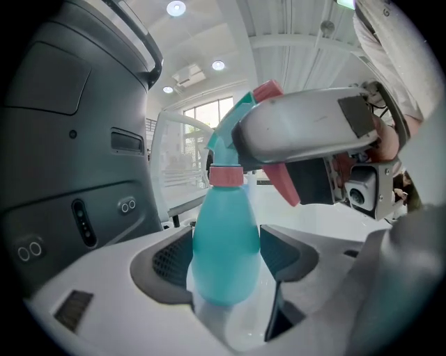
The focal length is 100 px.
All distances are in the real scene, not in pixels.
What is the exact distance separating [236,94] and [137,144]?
5412 millimetres

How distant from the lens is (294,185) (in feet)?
0.302

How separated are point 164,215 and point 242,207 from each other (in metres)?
0.477

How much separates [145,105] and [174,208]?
471 millimetres

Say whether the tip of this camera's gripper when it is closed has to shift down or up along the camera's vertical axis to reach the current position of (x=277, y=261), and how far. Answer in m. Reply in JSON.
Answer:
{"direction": "down", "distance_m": 0.024}

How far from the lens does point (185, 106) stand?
4.957 m

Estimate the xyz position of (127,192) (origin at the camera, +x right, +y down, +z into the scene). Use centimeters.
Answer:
(-23.8, 3.9, 20.5)

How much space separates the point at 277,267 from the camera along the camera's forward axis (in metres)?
0.074

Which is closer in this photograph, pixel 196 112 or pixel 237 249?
pixel 237 249

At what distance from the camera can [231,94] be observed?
4275 millimetres

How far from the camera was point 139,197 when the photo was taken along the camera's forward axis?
0.811ft

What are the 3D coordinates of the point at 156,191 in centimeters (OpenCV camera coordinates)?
(-32.4, 7.3, 45.5)

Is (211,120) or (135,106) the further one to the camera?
(211,120)

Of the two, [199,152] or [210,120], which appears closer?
[199,152]

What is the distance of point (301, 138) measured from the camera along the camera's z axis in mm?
36

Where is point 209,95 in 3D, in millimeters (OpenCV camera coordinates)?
(-751, -4125, 4495)

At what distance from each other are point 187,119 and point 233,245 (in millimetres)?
588

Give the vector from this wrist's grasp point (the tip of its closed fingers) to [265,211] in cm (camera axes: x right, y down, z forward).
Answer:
(18.1, 9.9, 33.0)

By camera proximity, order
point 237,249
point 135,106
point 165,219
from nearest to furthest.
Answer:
point 237,249, point 135,106, point 165,219

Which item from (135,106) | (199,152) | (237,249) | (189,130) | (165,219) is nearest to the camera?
(237,249)

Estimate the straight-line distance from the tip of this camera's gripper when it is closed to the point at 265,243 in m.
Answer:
0.042

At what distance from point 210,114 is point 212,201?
5964 mm

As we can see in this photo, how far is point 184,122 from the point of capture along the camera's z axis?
1.627 feet

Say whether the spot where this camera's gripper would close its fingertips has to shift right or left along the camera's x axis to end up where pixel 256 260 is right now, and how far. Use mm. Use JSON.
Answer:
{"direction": "right", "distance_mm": 28}

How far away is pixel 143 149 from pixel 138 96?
172mm

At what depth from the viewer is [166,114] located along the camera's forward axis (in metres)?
0.402

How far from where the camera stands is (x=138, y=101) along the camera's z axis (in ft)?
0.744
